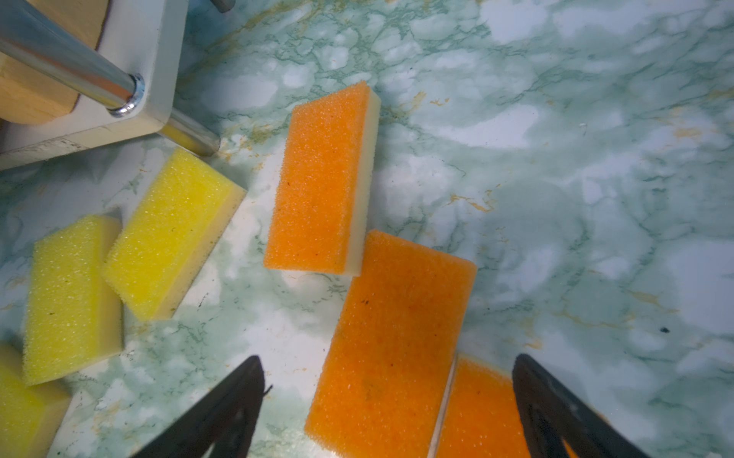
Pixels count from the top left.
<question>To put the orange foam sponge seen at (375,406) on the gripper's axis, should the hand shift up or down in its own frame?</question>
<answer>It's down.</answer>
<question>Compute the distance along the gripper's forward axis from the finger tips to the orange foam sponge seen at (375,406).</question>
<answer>Around 1.9 centimeters to go.</answer>
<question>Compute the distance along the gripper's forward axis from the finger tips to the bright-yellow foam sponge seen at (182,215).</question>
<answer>Around 11.9 centimeters to go.</answer>
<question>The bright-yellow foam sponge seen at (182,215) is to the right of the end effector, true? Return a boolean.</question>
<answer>False</answer>
